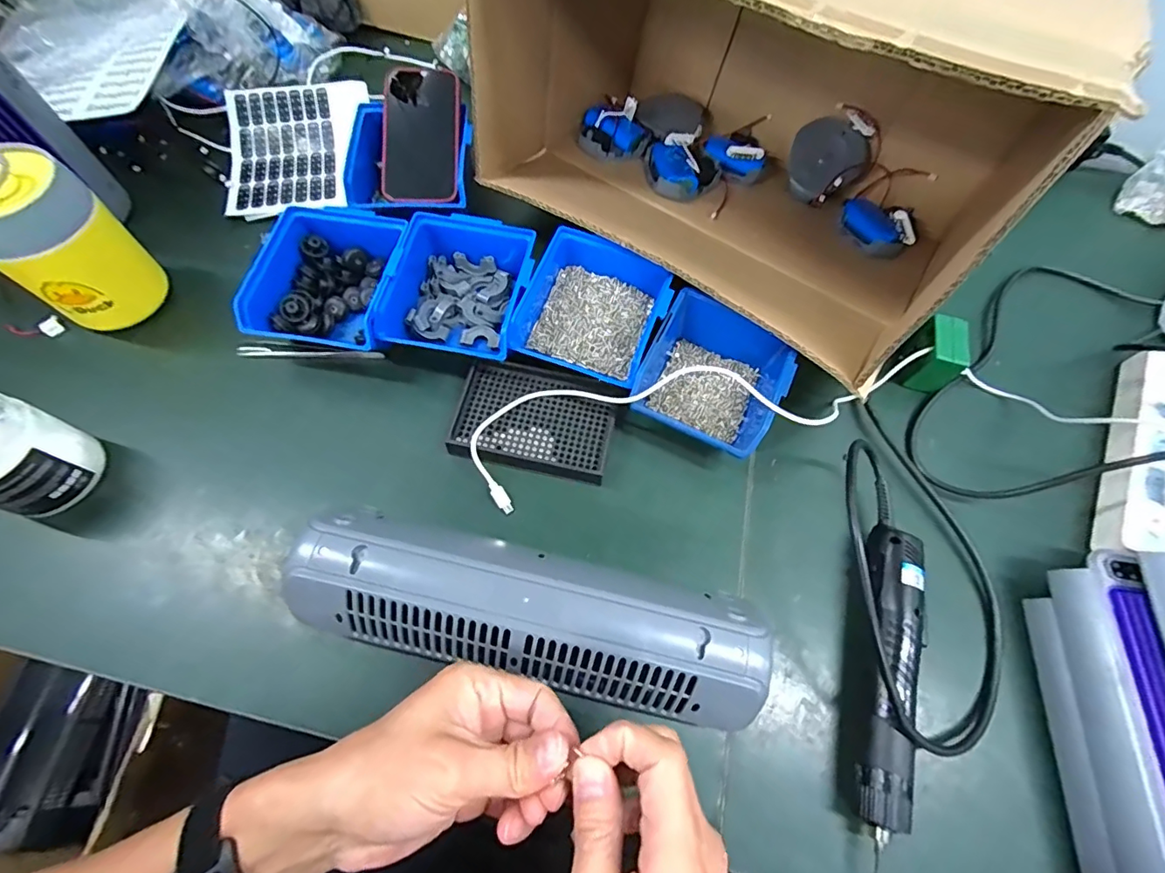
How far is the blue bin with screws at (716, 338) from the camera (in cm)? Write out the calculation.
Opposite edges: (646, 352), (774, 418)
Physical size ≈ 12.6 cm
Size in the image = √((774 − 646)² + (418 − 352)²) = 144 px
Focal length ≈ 500 px
Distance = focal length × physical size ÷ size in the image = 500 × 12.6 ÷ 144 = 43.8 cm
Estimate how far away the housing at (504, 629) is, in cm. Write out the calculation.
Opposite edges: (286, 558), (771, 679)
Physical size ≈ 32.4 cm
Size in the image = √((771 − 286)² + (679 − 558)²) = 500 px
Distance = focal length × physical size ÷ size in the image = 500 × 32.4 ÷ 500 = 32.4 cm
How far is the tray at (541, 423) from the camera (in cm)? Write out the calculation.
Opposite edges: (459, 404), (610, 436)
Physical size ≈ 13.6 cm
Size in the image = √((610 − 459)² + (436 − 404)²) = 154 px
Distance = focal length × physical size ÷ size in the image = 500 × 13.6 ÷ 154 = 44.2 cm
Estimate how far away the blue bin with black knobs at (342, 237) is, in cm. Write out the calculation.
Opposite edges: (237, 328), (407, 223)
Physical size ≈ 18.6 cm
Size in the image = √((407 − 237)² + (328 − 223)²) = 200 px
Distance = focal length × physical size ÷ size in the image = 500 × 18.6 ÷ 200 = 46.5 cm
